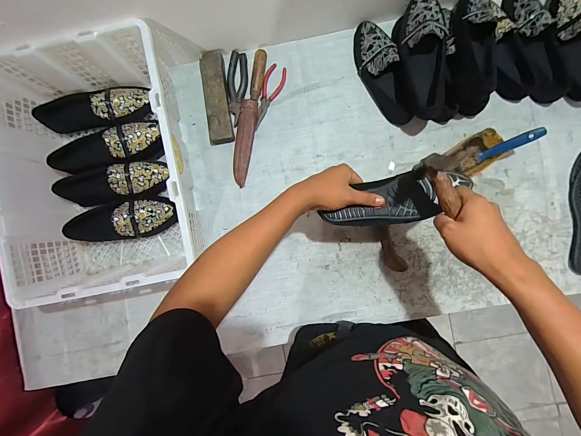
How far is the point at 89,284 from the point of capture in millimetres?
558

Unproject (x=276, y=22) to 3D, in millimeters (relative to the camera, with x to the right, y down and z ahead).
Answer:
(-29, -416, 617)

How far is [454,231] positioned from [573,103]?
1.909ft

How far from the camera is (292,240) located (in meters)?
0.67

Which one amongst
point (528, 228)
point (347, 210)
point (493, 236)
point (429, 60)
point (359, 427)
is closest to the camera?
point (359, 427)

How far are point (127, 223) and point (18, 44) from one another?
375 mm

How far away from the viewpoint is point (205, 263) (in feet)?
1.27

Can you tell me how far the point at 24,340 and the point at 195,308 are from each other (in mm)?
669

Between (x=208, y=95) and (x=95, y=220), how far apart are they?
15.24 inches

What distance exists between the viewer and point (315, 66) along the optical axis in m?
0.68

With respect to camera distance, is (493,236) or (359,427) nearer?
(359,427)

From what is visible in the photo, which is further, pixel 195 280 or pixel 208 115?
pixel 208 115

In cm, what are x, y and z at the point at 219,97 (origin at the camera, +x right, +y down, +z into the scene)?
(-15.9, -26.8, 64.6)

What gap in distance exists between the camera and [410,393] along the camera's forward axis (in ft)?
0.93

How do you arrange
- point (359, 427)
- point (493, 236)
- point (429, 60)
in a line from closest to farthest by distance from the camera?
point (359, 427)
point (493, 236)
point (429, 60)

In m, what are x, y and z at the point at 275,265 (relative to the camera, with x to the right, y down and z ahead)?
(-0.034, 0.109, 0.670)

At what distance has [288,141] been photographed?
680 millimetres

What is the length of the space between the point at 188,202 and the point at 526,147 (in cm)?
78.0

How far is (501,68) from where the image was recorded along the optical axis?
2.086 ft

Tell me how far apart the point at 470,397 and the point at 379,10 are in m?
0.72

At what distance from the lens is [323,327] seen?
557 mm

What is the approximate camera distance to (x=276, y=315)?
673 mm

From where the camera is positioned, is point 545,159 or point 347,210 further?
point 545,159
